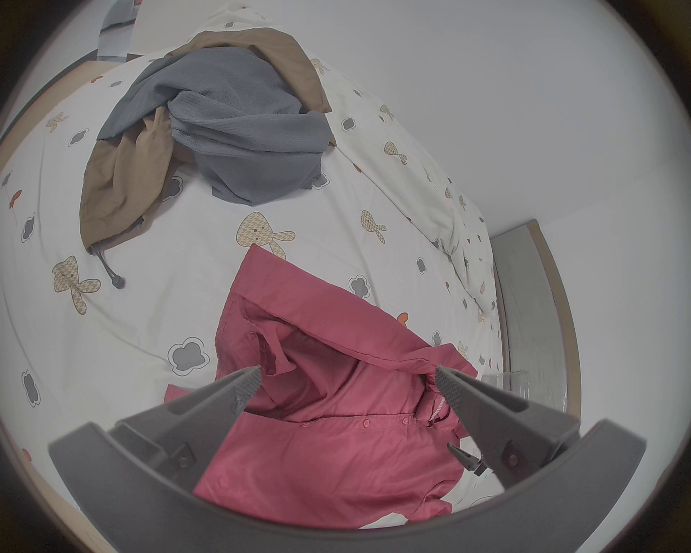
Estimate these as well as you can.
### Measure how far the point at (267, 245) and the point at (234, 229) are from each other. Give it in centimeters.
5.2cm.

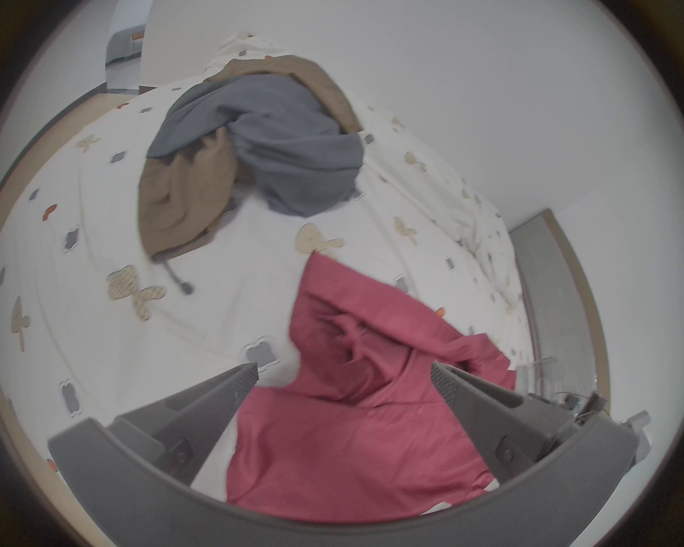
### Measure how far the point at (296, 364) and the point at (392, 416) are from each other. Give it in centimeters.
15.7cm.

